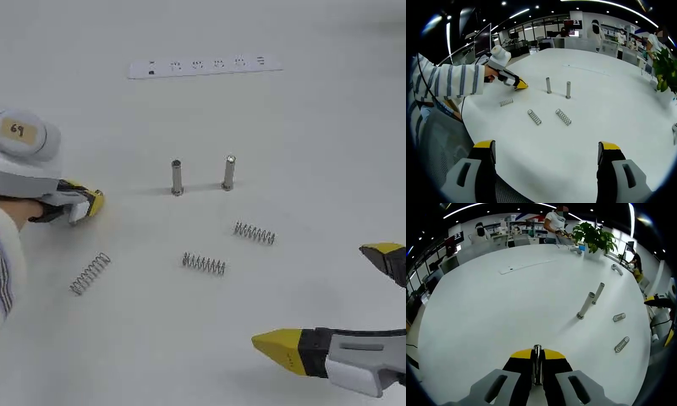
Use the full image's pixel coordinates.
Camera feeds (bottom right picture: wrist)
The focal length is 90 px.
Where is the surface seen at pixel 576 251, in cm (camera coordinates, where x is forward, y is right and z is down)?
(66.9, 35.5, -54.0)

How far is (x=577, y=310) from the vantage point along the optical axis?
0.182 metres

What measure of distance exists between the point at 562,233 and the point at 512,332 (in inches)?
58.81

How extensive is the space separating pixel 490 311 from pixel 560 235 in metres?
1.459

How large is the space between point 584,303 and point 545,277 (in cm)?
16.8

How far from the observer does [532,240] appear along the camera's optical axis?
2.440m

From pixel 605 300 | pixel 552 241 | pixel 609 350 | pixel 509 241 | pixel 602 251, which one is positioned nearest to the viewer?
pixel 609 350

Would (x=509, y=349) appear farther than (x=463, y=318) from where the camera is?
No

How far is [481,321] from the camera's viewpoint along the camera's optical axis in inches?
6.02

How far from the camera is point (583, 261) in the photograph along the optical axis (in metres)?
0.481

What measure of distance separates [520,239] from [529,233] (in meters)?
2.124

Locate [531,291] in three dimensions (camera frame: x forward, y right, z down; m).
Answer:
(0.221, -0.021, -0.043)

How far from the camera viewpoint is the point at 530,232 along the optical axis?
2.960 m

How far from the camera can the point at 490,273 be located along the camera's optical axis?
299 mm

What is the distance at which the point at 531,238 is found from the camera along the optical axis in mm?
2407

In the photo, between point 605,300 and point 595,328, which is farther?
point 605,300

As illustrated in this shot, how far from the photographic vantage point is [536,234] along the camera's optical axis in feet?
12.727

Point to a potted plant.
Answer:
(595,239)
